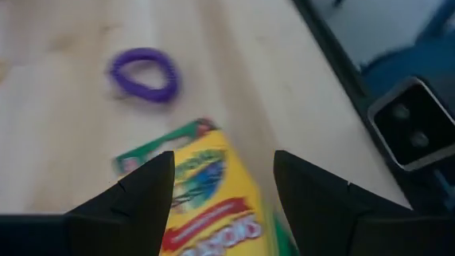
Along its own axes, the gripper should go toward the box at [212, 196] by four millimetres to the left and forty millimetres down.
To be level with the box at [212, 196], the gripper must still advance twenty-seven millimetres.
